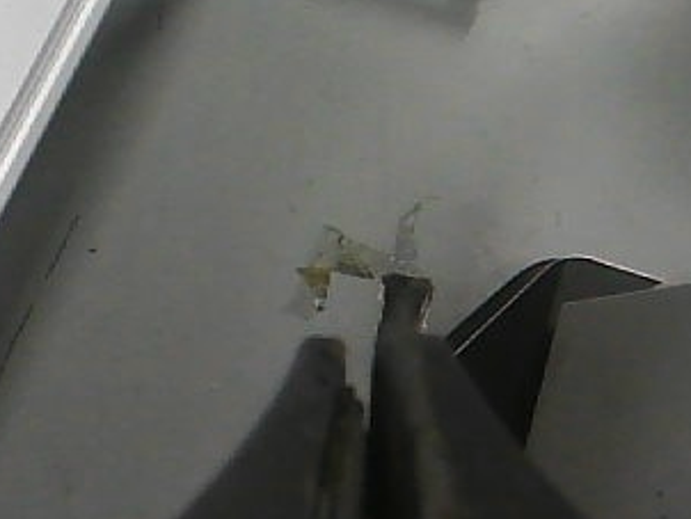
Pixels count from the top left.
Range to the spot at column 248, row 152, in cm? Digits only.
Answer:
114.2
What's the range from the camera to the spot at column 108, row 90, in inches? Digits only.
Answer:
45.5
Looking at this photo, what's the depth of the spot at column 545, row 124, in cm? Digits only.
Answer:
116.8
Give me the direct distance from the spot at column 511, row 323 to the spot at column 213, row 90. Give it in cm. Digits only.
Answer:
41.3
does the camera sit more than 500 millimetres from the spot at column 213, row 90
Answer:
yes
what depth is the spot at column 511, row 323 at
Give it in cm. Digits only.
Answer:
96.3
